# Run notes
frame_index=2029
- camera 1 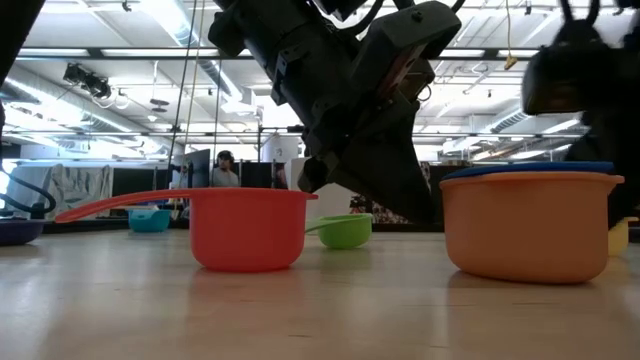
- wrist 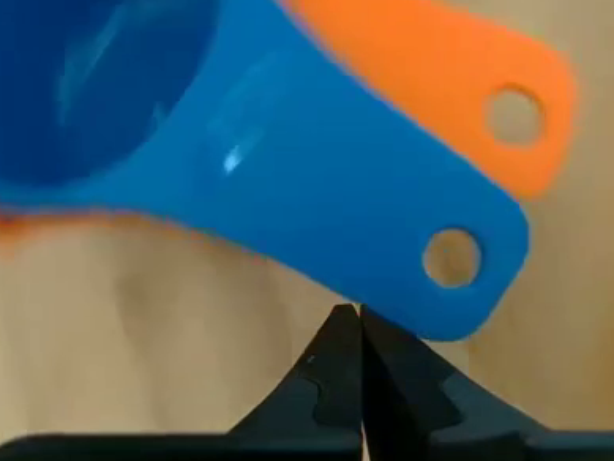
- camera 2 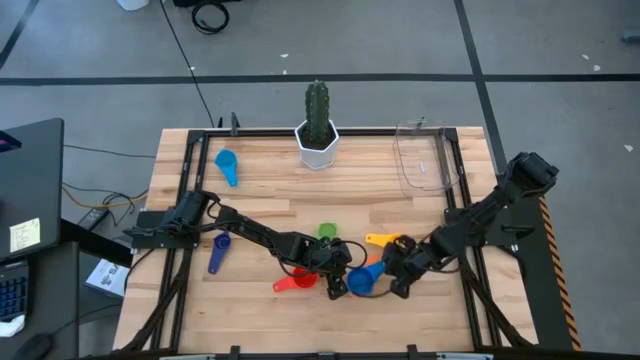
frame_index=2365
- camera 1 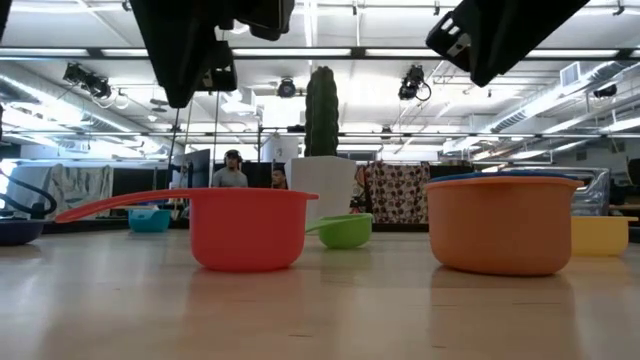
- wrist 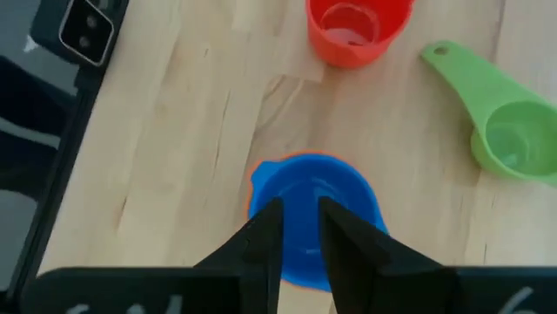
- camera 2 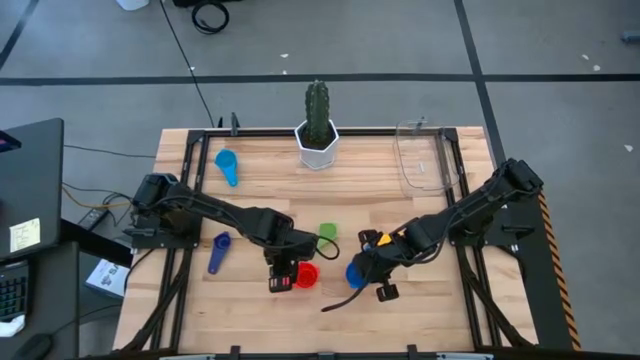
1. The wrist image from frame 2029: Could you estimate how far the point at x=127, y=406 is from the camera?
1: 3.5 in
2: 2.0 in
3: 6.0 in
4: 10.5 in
3
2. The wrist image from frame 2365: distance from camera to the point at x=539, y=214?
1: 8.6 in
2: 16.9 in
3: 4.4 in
1
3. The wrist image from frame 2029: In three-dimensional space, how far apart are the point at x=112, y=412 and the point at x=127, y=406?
0.2 in.
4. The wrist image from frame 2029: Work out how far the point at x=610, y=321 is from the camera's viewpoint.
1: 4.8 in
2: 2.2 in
1
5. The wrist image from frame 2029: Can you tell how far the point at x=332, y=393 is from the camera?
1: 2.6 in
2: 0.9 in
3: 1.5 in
1
